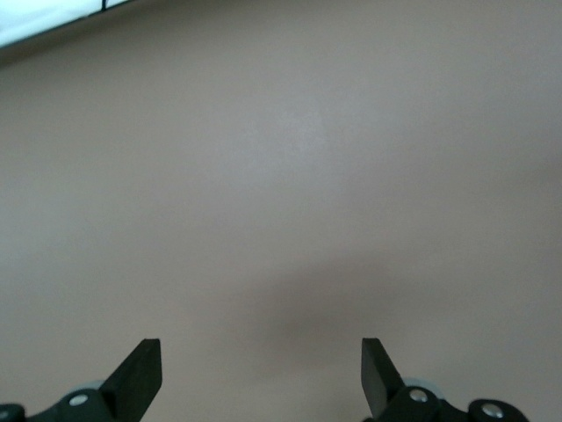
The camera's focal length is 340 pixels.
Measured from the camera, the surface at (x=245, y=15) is 22 inches away.
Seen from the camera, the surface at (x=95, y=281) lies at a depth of 24 inches.
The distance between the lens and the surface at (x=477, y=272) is 22 inches.
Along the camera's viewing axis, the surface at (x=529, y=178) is 22 inches out.
